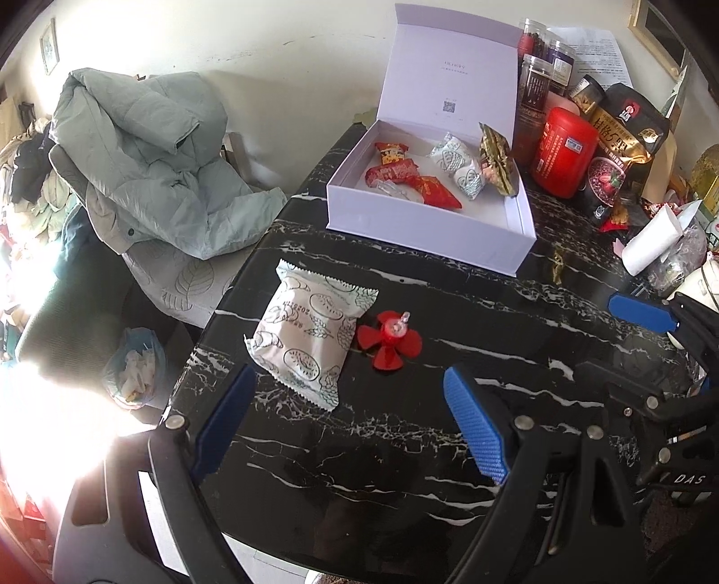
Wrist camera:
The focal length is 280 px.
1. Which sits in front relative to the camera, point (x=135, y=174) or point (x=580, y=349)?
Looks like point (x=580, y=349).
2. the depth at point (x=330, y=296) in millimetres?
218 mm.
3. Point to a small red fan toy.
(x=390, y=339)
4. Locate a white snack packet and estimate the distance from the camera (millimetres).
(x=310, y=333), 197 mm
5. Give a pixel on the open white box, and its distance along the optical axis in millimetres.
(x=427, y=225), 265 mm
